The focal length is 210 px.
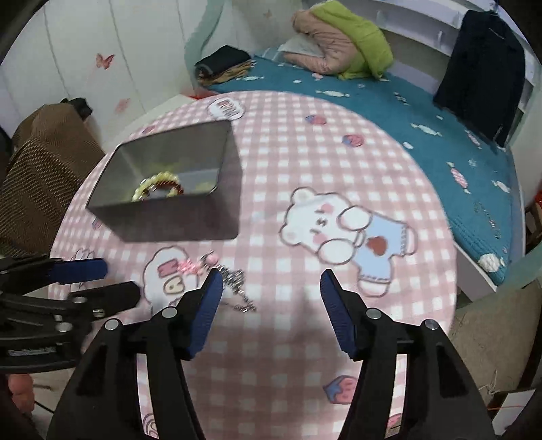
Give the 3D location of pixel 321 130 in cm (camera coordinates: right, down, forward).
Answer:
(7.0, -12.3, 26.4)

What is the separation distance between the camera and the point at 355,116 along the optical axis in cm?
28.2

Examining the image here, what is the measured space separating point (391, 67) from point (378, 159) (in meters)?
1.589

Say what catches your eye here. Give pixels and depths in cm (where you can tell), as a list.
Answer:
- teal cover (390, 112): 78.1 cm
- dark jacket (480, 68)

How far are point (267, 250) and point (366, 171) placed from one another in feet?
0.481

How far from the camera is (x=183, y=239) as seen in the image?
188 mm

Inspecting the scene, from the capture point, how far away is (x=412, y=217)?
0.600ft

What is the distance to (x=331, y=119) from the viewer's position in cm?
27.8

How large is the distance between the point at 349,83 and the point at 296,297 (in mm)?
1259

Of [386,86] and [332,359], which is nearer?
[332,359]

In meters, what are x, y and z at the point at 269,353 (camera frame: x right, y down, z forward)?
(-0.001, 0.100, 0.135)

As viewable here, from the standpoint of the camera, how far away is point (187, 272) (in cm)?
17.4

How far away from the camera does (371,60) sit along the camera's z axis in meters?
0.857

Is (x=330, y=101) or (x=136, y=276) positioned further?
(x=330, y=101)

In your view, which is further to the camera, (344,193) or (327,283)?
(344,193)

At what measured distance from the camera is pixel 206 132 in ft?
0.628

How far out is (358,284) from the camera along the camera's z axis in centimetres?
15.6

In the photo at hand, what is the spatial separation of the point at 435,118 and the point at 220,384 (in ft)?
4.380
